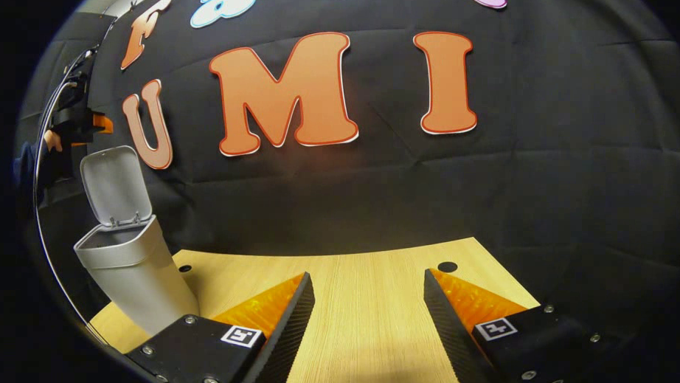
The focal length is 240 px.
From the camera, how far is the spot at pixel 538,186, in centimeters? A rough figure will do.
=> 56 centimeters
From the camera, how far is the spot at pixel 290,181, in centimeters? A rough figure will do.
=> 60 centimeters
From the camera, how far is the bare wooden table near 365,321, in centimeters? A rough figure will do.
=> 42 centimeters
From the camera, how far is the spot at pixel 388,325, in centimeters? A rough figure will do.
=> 39 centimeters
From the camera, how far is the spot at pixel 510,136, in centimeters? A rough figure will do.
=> 52 centimeters
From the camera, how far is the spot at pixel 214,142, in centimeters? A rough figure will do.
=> 56 centimeters
